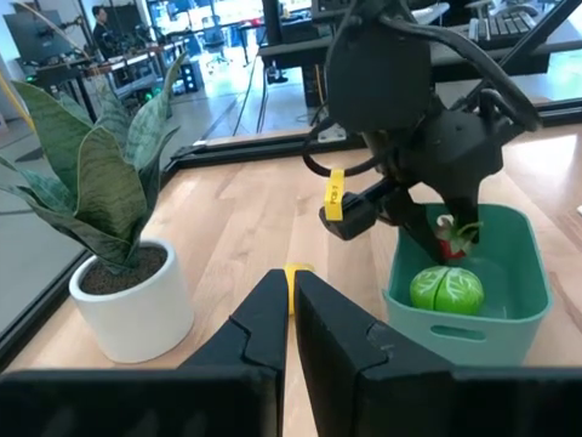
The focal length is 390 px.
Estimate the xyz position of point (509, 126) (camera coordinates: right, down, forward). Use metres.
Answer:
(0.141, -0.059, 0.267)

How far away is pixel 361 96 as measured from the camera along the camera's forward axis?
0.248 m

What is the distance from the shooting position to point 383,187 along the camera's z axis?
1.079ft

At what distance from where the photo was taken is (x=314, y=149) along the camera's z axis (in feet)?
2.391

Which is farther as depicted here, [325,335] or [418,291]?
[418,291]

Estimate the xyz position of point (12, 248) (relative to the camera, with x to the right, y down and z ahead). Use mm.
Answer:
(-1863, 198, 2459)

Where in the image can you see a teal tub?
(515, 318)

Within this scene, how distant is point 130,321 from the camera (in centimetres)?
32.0

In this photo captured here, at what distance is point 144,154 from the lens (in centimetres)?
30.6

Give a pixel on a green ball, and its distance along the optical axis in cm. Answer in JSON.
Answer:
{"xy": [448, 289], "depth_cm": 30.8}

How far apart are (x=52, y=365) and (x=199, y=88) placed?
17.313 ft

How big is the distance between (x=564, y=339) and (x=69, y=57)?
14.980ft

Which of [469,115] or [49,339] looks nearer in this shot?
[469,115]

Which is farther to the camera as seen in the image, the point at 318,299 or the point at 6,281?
the point at 6,281

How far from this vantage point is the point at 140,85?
4.766m

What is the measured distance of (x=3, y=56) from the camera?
4328mm

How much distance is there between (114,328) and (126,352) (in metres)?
0.028

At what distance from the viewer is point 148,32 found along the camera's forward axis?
4.650 metres

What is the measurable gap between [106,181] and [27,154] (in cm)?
514.7

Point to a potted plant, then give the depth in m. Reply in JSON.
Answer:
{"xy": [114, 243], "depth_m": 0.314}
